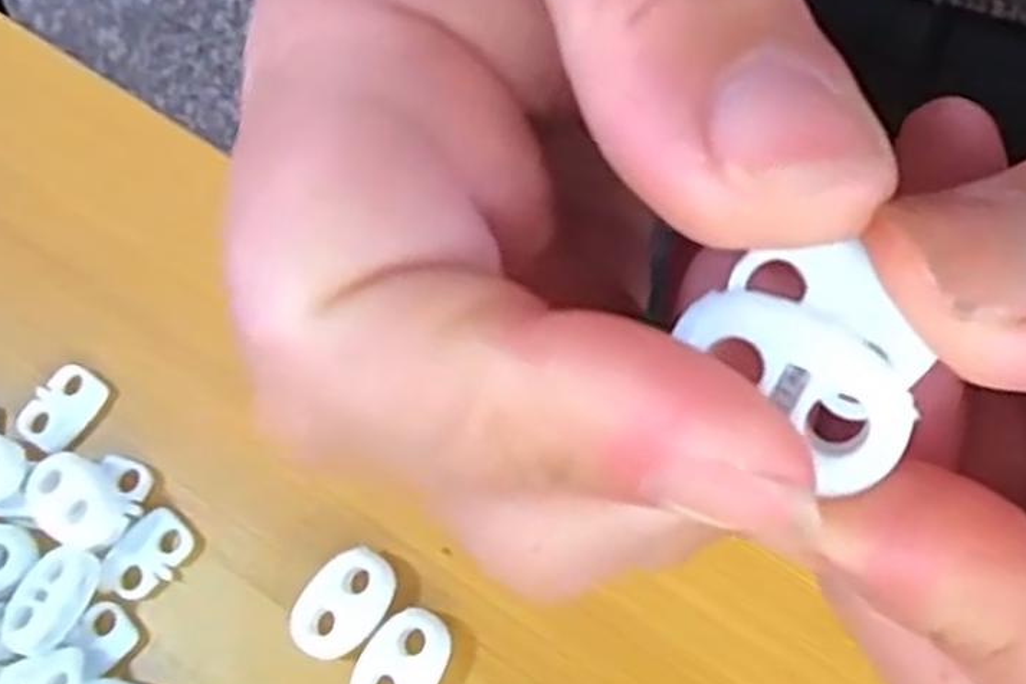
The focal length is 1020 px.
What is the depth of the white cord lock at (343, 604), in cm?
20.0
